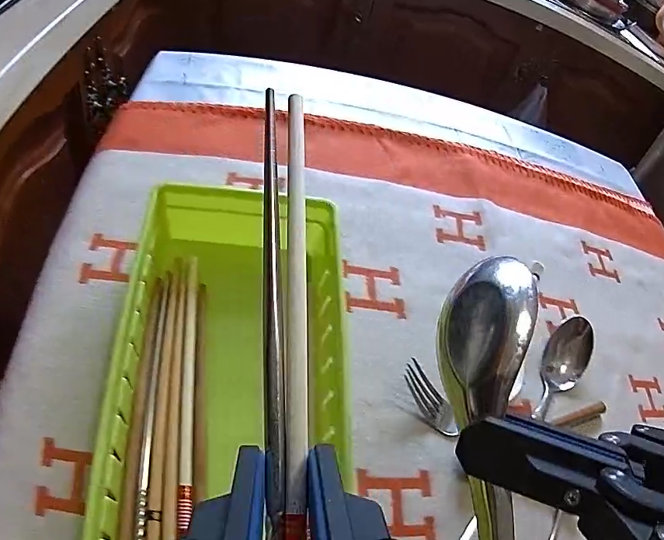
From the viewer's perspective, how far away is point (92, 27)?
0.432 meters

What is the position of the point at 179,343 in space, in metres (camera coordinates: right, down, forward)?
(-0.088, 0.041, 0.264)

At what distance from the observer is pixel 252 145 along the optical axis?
0.402 metres

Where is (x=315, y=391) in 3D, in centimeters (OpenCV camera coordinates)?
(-0.9, 6.8, 26.4)

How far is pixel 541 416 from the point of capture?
0.298 metres

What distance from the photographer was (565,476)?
11.2cm

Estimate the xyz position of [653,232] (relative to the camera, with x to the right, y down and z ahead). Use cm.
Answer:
(42.1, -6.5, 52.2)

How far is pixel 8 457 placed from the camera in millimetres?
199

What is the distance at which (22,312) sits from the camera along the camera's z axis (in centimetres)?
38.9

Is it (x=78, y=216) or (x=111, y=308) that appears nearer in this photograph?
(x=111, y=308)

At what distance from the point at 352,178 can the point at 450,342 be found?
27.2cm

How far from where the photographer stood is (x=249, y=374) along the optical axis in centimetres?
26.8

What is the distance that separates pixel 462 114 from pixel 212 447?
0.479m

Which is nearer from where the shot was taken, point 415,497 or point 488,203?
point 415,497

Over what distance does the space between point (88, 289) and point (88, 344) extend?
0.136ft

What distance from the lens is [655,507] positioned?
0.289ft

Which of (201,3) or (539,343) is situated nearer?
(539,343)

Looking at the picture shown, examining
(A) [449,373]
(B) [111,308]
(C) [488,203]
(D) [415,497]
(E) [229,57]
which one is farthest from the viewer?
(E) [229,57]

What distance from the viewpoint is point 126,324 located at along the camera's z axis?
0.221 m

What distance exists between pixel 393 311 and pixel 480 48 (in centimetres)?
76.8

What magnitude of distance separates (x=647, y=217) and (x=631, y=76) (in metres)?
0.545

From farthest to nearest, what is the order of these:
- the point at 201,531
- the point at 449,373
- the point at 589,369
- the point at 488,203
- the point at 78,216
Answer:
the point at 488,203
the point at 589,369
the point at 78,216
the point at 449,373
the point at 201,531

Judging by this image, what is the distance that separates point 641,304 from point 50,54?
59.7 centimetres
